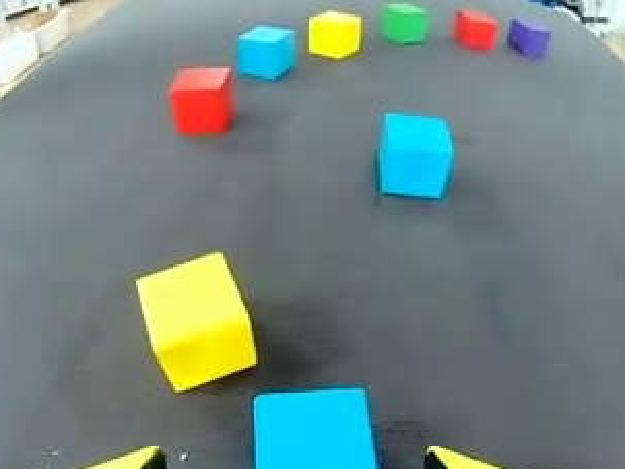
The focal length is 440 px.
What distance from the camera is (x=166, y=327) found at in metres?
0.12

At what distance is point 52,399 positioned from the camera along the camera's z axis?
13.1cm

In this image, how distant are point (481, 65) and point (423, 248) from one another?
0.803ft

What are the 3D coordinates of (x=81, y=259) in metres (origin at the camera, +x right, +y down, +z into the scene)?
(-0.105, 0.008, 0.180)

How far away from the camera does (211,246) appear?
0.607 feet

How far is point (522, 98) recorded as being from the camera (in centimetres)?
30.5

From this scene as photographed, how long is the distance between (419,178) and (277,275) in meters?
0.08

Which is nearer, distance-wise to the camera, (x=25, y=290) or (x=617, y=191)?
(x=25, y=290)

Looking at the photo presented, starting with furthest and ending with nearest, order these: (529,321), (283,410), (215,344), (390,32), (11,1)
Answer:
(11,1), (390,32), (529,321), (215,344), (283,410)

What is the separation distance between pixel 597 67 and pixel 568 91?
135 mm

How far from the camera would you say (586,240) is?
0.645ft

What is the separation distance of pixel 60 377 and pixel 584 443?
7.78 inches

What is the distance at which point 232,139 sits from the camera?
244mm

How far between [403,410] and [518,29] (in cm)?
40.7

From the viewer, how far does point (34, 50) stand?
8.034ft

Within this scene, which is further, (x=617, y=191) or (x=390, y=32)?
(x=390, y=32)

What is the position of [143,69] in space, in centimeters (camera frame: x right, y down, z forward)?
(-13.7, -14.0, 32.4)

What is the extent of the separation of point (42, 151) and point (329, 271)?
0.21 meters

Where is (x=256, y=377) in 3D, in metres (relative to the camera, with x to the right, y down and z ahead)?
(-0.019, 0.048, 0.142)

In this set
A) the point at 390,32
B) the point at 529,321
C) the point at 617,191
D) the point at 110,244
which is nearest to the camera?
the point at 529,321

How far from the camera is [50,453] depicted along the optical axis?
0.382ft

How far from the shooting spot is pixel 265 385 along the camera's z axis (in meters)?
0.14

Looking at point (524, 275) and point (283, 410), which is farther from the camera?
point (524, 275)
